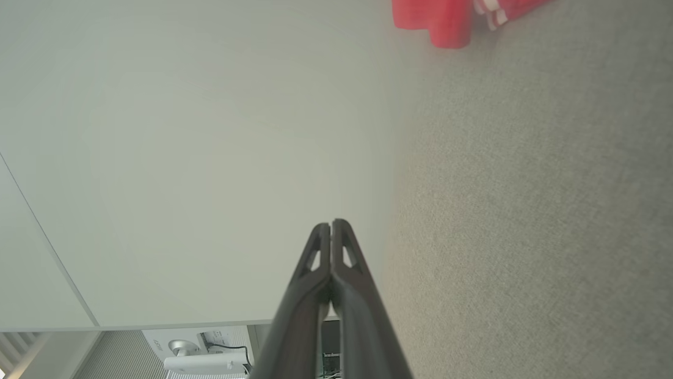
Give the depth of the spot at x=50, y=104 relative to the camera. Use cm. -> 64.1 cm
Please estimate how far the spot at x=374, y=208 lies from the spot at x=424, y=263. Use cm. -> 52.8 cm
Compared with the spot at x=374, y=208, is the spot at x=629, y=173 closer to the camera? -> yes
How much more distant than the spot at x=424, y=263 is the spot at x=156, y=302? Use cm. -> 61.2 cm
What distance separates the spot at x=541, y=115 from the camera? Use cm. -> 16.1 cm
